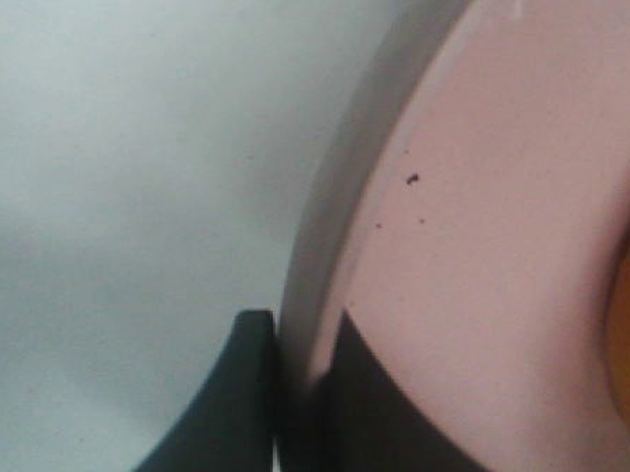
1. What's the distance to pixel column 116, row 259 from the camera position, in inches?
7.7 in
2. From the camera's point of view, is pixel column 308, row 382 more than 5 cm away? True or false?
true
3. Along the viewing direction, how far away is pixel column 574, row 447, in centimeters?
15.3 cm
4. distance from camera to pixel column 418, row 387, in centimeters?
13.1 cm
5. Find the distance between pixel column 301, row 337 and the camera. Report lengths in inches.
3.8 in
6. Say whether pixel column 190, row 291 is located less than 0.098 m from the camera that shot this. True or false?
false
